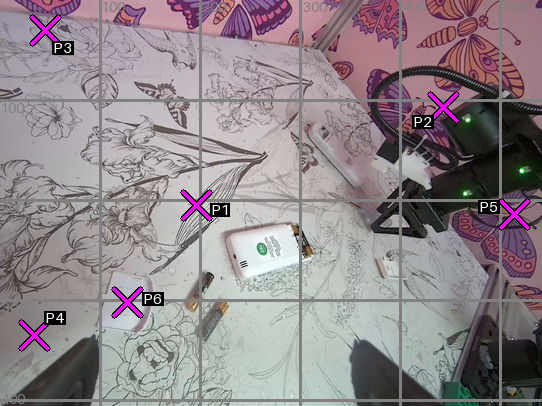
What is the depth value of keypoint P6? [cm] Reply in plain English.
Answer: Estimated at 22.4 centimetres.
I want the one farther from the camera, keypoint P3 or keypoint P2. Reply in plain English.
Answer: Probably keypoint P2.
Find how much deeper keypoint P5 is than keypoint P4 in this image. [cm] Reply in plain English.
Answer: Roughly 53.8 centimetres.
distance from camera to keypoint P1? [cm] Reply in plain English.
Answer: The depth is 32.1 centimetres.
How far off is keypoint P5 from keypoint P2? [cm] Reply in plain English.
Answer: 28.2 centimetres
